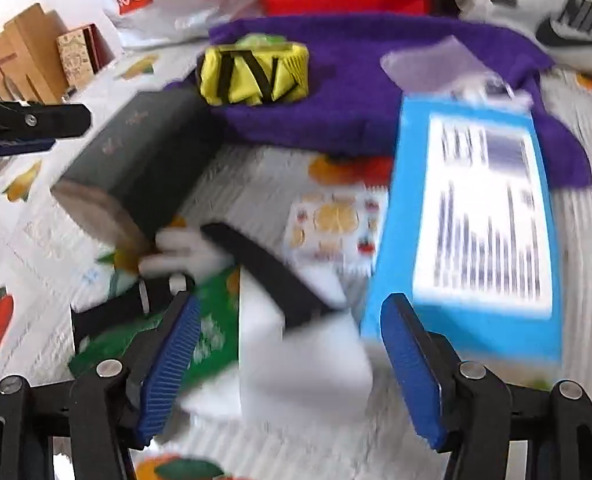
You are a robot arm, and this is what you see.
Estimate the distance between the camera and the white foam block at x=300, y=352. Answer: 13.5 centimetres
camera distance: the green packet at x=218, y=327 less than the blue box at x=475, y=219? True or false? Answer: false
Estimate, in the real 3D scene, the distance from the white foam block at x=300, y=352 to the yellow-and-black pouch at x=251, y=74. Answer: 26.8 centimetres
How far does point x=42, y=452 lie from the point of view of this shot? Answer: 5.6 centimetres
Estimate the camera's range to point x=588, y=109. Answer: 25.9 centimetres
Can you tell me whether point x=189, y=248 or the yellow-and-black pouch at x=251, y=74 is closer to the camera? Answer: point x=189, y=248
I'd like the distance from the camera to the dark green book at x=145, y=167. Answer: 21.8 centimetres
